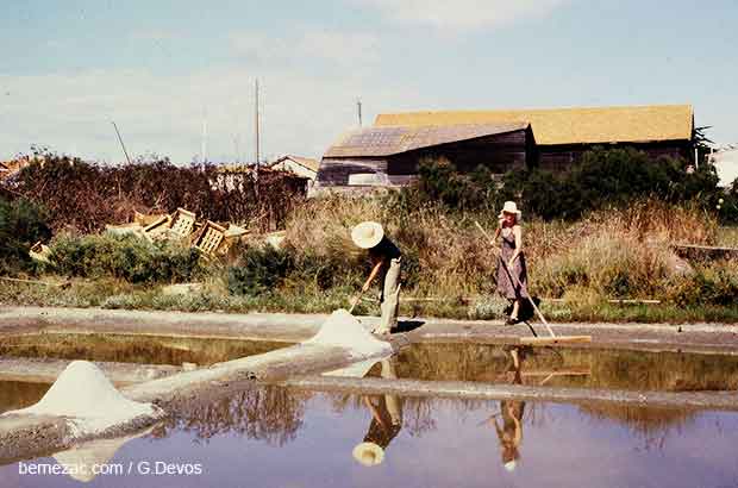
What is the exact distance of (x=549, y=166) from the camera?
43094mm

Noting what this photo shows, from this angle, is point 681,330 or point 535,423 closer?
point 535,423

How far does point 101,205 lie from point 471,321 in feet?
43.0

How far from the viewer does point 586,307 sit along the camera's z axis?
12898 mm

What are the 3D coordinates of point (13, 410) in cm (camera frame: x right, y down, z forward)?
(-297, 139, 766)

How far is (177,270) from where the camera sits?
16.8 meters

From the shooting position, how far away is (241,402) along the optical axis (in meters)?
7.86

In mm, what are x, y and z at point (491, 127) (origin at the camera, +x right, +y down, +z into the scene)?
(5277, -5019, 39594)

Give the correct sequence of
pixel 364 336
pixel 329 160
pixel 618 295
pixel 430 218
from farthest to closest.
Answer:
pixel 329 160 > pixel 430 218 > pixel 618 295 > pixel 364 336

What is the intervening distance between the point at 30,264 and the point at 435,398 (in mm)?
12011

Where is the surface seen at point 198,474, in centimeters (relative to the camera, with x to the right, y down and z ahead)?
(-108, 146, 579)

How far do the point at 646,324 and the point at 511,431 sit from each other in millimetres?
5870

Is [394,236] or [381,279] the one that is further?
[394,236]

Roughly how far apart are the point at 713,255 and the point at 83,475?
12.9m

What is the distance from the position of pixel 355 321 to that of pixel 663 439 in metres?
4.52

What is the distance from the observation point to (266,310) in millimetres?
13992

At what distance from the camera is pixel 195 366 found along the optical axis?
32.8ft

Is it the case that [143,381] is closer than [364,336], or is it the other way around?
[143,381]

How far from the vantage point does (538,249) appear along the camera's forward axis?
1523 cm

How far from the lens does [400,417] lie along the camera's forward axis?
739 cm

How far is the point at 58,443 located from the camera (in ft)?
21.0

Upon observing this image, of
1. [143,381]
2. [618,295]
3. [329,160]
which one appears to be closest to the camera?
[143,381]

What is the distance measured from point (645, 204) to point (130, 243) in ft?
31.9
